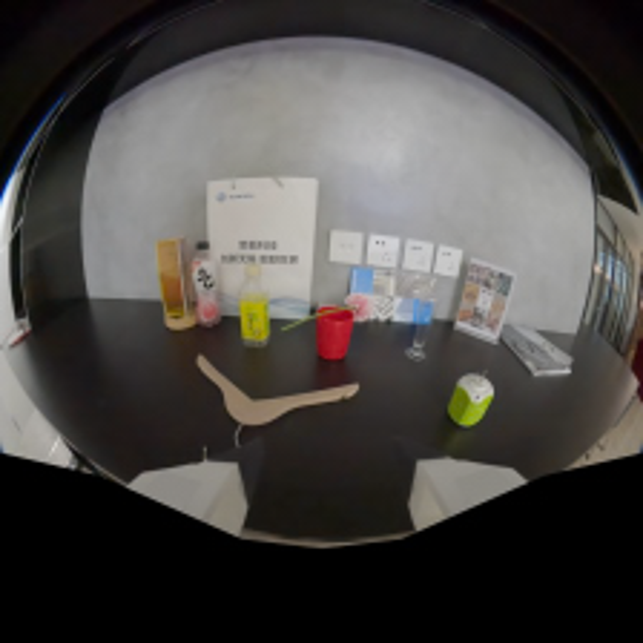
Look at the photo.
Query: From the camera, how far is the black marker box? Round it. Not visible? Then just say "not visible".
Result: not visible
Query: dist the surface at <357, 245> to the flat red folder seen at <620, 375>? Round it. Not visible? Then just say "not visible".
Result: not visible
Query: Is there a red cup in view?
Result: yes
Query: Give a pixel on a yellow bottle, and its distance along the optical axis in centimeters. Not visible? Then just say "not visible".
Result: <254, 308>, 47 centimeters
